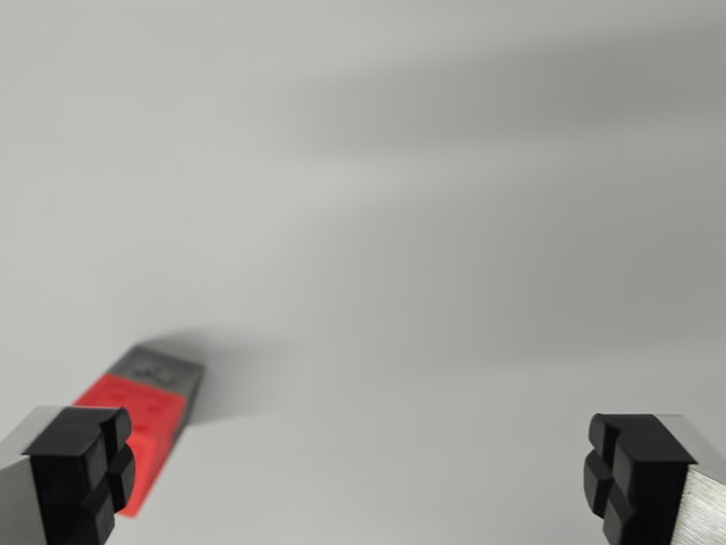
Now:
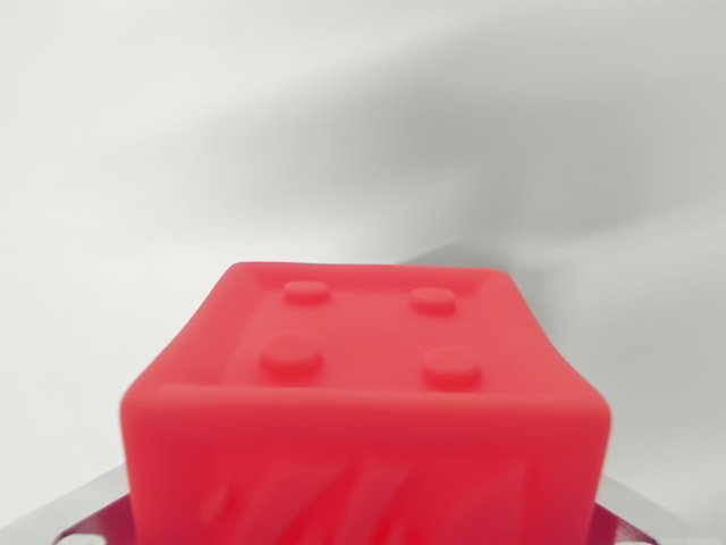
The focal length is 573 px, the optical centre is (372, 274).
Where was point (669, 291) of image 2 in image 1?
[295, 380]
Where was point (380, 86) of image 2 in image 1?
[133, 247]
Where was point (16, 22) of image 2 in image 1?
out of view
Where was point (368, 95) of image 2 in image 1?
[126, 251]
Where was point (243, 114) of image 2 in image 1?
[55, 250]
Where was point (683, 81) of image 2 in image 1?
[298, 269]
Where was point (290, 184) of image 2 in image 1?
[79, 291]
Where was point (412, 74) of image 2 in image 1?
[151, 244]
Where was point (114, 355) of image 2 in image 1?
out of view
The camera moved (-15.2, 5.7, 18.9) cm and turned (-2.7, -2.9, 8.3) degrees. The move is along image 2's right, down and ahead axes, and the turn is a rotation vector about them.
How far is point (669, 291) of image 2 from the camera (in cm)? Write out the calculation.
Match in image 1: (295, 380)
Lens distortion: small
Without the rotation = (295, 380) rotated by (2.7, 2.9, -8.3) degrees = (339, 360)
Disparity in x = 339 − 669 = -330 px
Pixels from centre = 339 − 372 = -33 px
Depth = (focal length × move right − pixels from centre × move ahead) ÷ disparity = (573 × (-15.2) − (-33) × 18.9) ÷ (-330) = (-8709.6 − (-623.7)) ÷ (-330) = -8085.9 ÷ (-330) = 24.5 cm
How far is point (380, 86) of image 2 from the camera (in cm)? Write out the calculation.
Match in image 1: (133, 247)
Lens distortion: small
Without the rotation = (133, 247) rotated by (2.7, 2.9, -8.3) degrees = (163, 253)
Disparity in x = 163 − 380 = -217 px
Pixels from centre = 163 − 372 = -209 px
Depth = (focal length × move right − pixels from centre × move ahead) ÷ disparity = (573 × (-15.2) − (-209) × 18.9) ÷ (-217) = (-8709.6 − (-3950.1)) ÷ (-217) = -4759.5 ÷ (-217) = 21.9 cm
